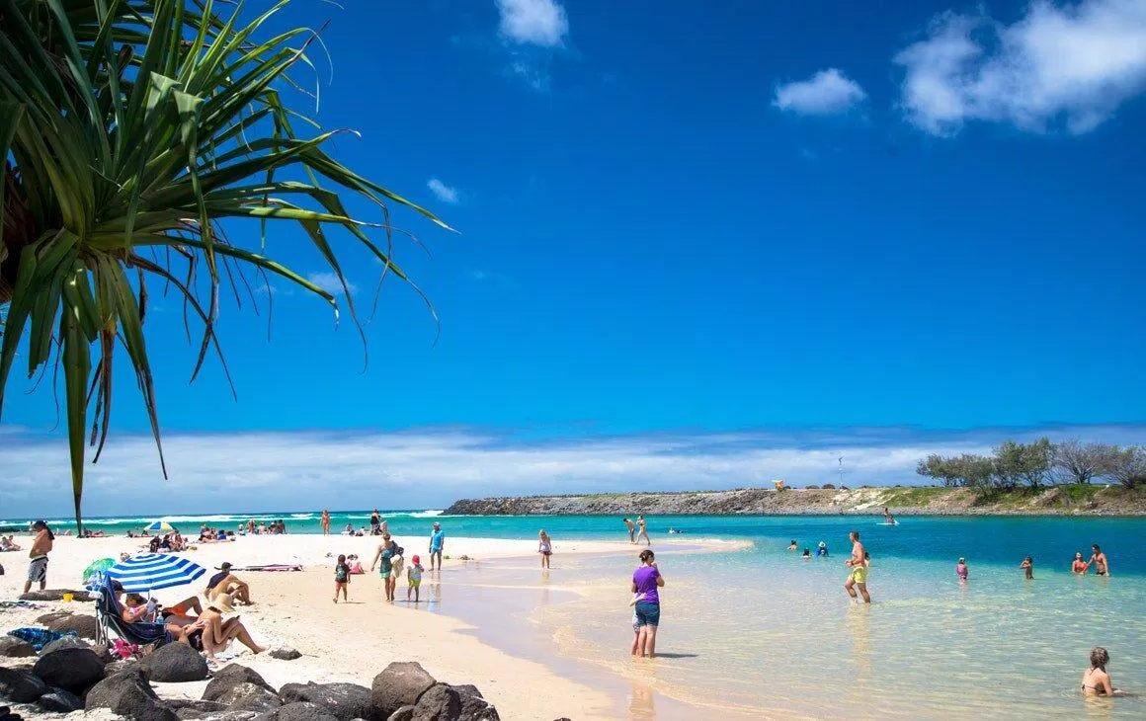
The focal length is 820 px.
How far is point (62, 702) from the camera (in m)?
6.31
